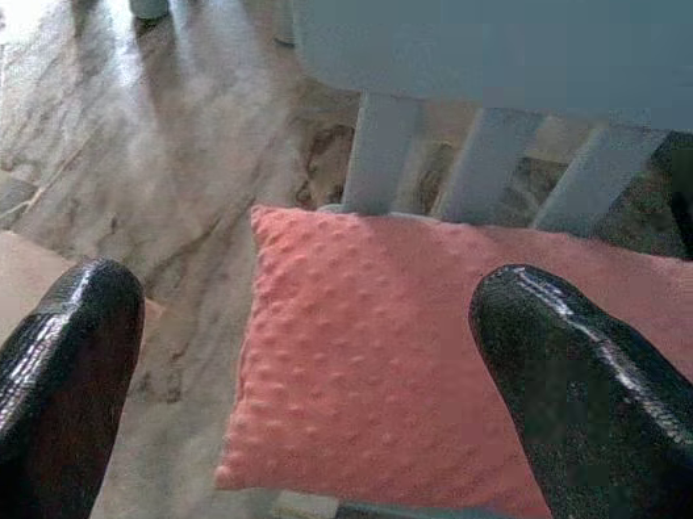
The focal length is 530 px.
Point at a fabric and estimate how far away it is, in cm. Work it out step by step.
Pixel: (370, 402)
Edges: (445, 508), (475, 227)
Size in pixels = sqrt((475 - 445)^2 + (508 - 227)^2) = 283 px
Real size: about 21.4 cm
Distance = focal length * real size / size in pixels = 530 * 21.4 / 283 = 40.1 cm
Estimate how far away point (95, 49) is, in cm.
102.6
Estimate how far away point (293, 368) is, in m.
0.390
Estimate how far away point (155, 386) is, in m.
0.745
